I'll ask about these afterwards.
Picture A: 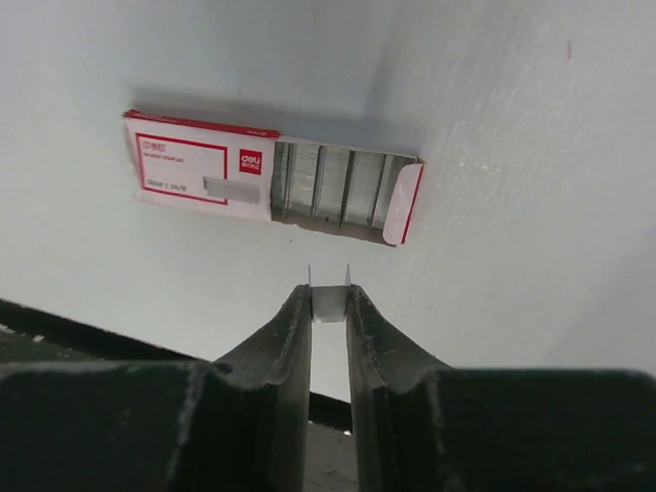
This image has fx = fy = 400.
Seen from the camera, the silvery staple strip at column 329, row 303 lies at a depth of 14.2 centimetres.
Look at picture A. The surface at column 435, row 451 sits 3.4 centimetres from the camera.
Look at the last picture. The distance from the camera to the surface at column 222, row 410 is 4.0 centimetres.
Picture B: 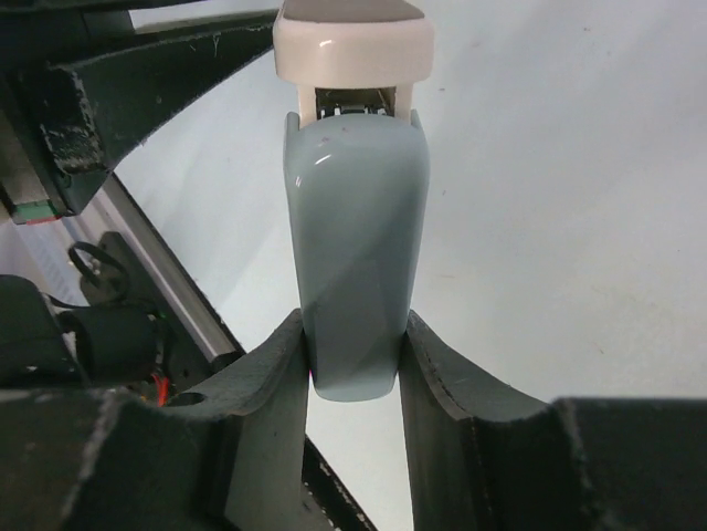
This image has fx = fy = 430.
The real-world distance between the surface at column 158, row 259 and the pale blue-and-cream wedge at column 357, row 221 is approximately 30.3 centimetres.
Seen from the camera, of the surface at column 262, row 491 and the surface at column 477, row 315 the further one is the surface at column 477, row 315.
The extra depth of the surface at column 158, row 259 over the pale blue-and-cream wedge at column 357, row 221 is 25.7 centimetres.
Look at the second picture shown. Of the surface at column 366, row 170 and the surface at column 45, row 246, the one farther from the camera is the surface at column 45, row 246.
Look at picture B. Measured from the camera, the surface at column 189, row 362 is 32.2 centimetres away.
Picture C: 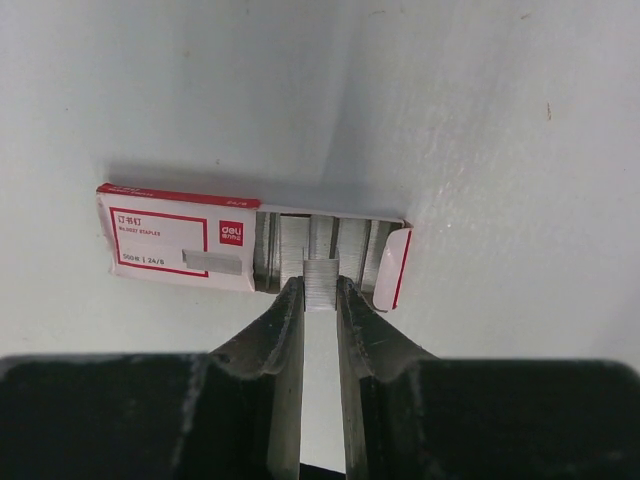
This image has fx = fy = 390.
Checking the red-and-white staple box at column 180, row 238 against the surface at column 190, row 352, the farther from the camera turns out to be the surface at column 190, row 352.
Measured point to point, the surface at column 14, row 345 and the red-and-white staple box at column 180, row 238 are 13.1 centimetres apart.
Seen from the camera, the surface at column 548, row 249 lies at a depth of 15.7 centimetres.
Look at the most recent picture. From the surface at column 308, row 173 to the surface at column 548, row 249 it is 10.2 centimetres.
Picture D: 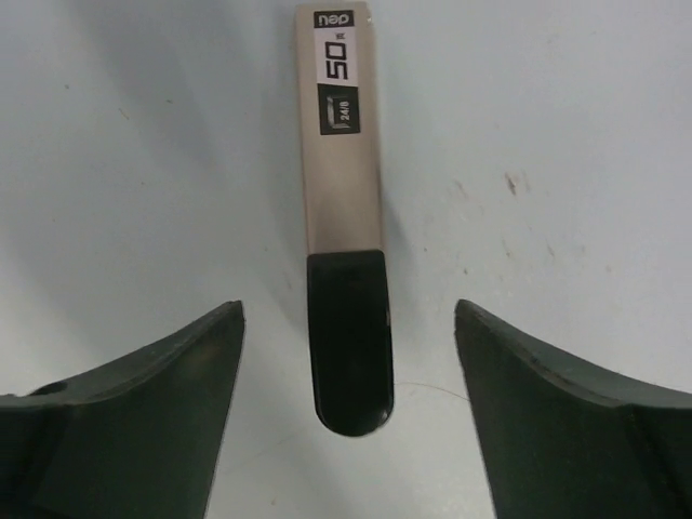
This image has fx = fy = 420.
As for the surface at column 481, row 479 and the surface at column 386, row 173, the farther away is the surface at column 481, row 479.
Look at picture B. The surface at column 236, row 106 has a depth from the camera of 30.4 centimetres.
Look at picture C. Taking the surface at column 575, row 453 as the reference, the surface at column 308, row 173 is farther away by 12.6 centimetres.
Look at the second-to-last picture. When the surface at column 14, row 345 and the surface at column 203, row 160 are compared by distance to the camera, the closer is the surface at column 203, row 160.
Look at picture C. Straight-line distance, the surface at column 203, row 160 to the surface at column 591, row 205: 15.3 centimetres.
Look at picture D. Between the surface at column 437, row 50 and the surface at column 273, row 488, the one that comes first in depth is the surface at column 437, row 50.
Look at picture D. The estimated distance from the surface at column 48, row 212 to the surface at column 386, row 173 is 14.5 centimetres.
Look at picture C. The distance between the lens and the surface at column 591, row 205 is 14.9 centimetres.
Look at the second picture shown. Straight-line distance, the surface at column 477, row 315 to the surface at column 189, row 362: 21.7 centimetres.
